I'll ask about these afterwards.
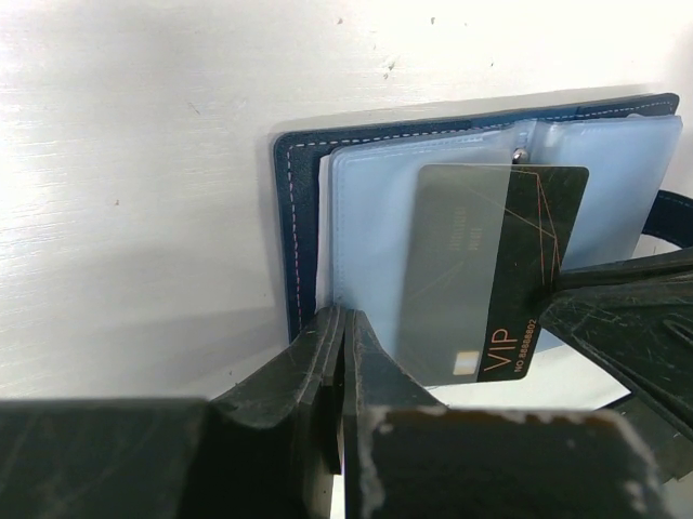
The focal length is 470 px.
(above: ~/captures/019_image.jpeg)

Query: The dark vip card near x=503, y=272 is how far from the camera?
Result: 15.4 centimetres
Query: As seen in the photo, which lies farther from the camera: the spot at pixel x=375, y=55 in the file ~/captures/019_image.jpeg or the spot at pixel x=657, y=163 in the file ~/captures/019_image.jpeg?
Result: The spot at pixel x=657, y=163 in the file ~/captures/019_image.jpeg
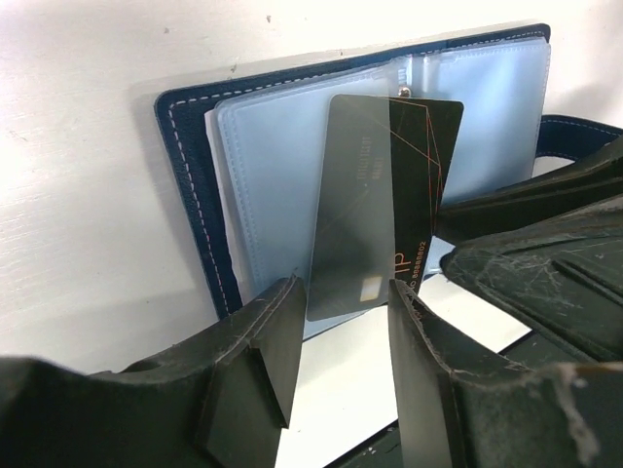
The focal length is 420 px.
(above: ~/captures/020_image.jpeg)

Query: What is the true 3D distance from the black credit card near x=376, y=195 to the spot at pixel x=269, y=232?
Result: 4.0 centimetres
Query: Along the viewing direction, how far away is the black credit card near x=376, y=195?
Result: 14.9 centimetres
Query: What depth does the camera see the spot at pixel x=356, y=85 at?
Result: 13.3 centimetres
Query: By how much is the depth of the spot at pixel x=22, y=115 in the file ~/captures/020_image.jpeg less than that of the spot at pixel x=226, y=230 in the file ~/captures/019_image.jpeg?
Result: 2.4 centimetres
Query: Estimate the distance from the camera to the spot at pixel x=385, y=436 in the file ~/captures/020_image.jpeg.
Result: 23.6 centimetres
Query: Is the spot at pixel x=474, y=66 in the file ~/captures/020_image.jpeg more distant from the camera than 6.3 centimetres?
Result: Yep
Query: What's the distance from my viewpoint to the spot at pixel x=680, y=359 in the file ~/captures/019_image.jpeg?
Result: 13.9 centimetres
